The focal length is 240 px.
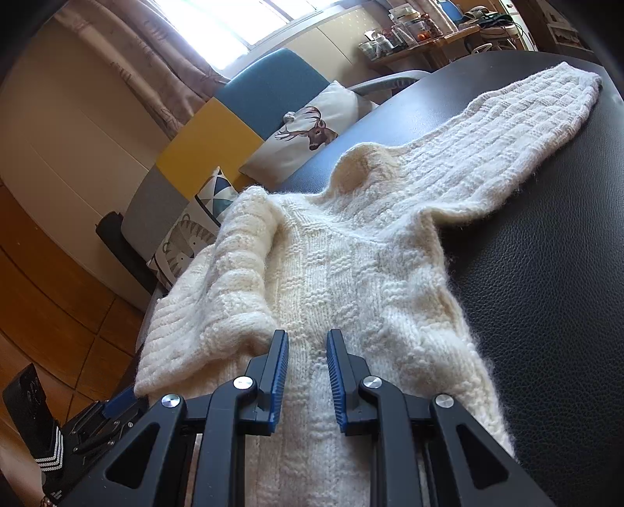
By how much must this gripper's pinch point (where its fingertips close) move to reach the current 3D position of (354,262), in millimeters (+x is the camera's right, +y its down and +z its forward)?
(29, -42, 25)

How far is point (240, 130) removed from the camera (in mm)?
773

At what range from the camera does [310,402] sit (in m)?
0.111

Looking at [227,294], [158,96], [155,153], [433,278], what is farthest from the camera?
[155,153]

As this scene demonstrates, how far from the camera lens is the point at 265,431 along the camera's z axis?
0.067 m

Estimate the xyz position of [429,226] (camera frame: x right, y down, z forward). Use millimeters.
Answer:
(69, -25, 123)

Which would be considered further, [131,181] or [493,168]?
[131,181]

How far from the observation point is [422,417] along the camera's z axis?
6.3 centimetres

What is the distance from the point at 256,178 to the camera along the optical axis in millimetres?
779

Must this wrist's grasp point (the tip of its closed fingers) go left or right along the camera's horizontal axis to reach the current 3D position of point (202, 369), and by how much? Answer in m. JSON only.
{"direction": "left", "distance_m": 0.068}

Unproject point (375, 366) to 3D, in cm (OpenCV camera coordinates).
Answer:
(3.2, 4.6, 10.6)

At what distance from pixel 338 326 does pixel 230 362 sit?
0.219ft

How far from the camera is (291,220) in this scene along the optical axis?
0.707ft

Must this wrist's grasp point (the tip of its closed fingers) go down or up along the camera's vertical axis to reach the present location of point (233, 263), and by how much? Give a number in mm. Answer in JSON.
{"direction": "up", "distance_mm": 41}

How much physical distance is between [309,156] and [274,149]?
0.126m

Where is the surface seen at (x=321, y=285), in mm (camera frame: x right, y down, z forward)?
(9, 9, 161)

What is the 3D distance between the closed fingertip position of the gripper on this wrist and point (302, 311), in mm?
27

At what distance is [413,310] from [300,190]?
264 mm

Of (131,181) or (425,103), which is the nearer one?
(425,103)

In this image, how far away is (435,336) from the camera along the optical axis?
0.090m

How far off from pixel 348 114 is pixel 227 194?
0.495 metres

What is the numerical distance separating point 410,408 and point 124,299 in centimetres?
169.4

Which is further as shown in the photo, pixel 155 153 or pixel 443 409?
pixel 155 153

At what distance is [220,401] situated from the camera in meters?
0.068

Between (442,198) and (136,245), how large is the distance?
3.818 ft

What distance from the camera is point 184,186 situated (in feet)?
2.688

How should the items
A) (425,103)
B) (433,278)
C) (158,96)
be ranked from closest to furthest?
(433,278), (425,103), (158,96)
